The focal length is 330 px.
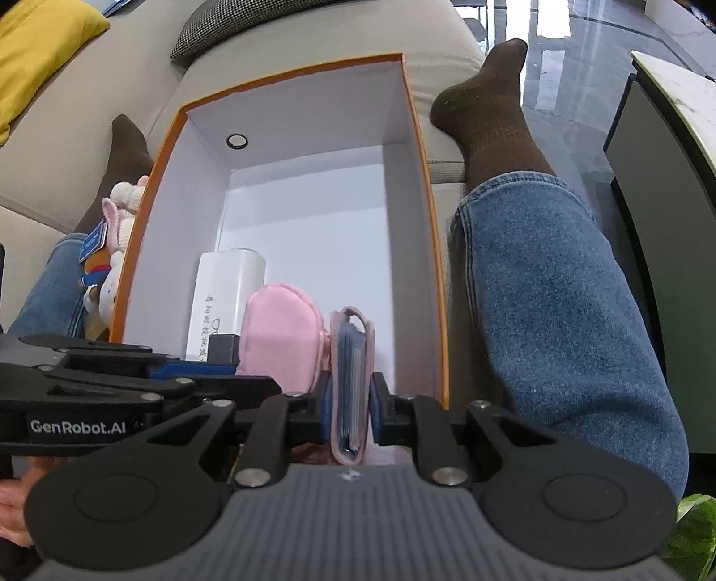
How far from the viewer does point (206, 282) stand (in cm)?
27.0

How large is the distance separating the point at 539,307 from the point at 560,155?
0.813 metres

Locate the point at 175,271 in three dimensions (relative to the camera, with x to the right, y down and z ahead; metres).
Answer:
(-0.153, -0.025, 0.253)

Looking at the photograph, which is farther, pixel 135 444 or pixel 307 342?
pixel 307 342

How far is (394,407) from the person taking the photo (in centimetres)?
9.5

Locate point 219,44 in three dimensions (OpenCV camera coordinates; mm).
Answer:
(-316, -599, 556)

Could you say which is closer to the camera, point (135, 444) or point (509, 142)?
point (135, 444)

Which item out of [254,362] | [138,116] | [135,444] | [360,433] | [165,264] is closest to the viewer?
[135,444]

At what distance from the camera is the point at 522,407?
0.132m

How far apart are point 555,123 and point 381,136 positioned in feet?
2.689

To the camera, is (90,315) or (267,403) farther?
(90,315)

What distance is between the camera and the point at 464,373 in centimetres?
22.4

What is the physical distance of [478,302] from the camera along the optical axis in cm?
19.2

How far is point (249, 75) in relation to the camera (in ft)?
1.473

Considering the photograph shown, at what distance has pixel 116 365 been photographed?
0.440ft

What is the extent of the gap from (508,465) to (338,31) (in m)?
0.640

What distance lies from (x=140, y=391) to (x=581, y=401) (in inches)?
6.75

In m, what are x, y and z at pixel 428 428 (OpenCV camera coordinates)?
(0.018, 0.031, 0.074)

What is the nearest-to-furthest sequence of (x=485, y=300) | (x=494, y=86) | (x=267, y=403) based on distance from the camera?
(x=267, y=403), (x=485, y=300), (x=494, y=86)

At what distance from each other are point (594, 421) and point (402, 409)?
98mm

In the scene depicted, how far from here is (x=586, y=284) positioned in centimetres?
14.9

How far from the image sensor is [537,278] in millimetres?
165

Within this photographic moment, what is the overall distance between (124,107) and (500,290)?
2.341 feet
